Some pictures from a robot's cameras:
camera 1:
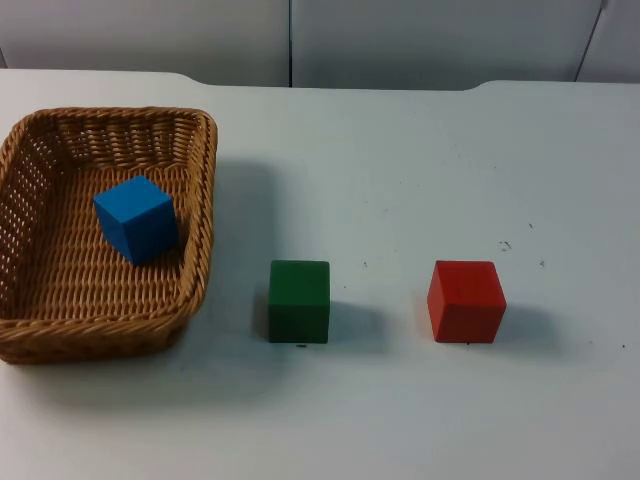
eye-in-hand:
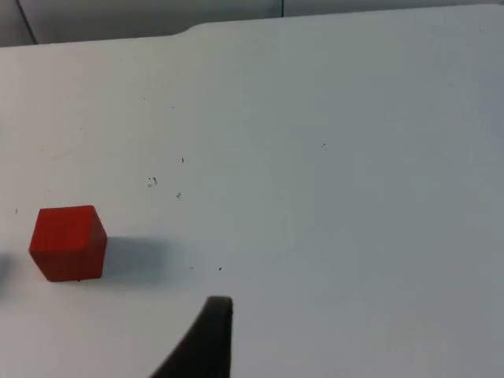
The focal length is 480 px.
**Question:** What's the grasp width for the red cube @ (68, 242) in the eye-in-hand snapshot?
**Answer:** 0.071 meters

